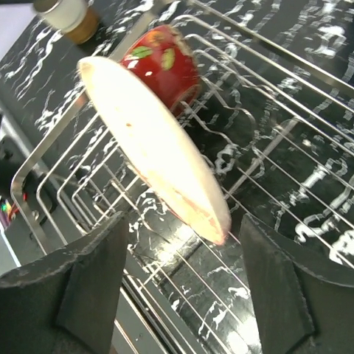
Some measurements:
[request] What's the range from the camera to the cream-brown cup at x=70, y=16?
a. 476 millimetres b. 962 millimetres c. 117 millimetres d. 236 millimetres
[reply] a. 476 millimetres
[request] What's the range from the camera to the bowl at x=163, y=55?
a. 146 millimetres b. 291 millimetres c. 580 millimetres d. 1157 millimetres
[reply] b. 291 millimetres
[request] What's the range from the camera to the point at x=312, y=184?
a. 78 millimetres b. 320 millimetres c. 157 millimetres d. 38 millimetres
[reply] b. 320 millimetres
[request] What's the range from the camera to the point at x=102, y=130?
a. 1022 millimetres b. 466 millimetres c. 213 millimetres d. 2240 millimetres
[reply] b. 466 millimetres
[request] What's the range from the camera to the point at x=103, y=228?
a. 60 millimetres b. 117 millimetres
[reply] b. 117 millimetres
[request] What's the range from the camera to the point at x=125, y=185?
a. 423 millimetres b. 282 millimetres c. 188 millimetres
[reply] a. 423 millimetres
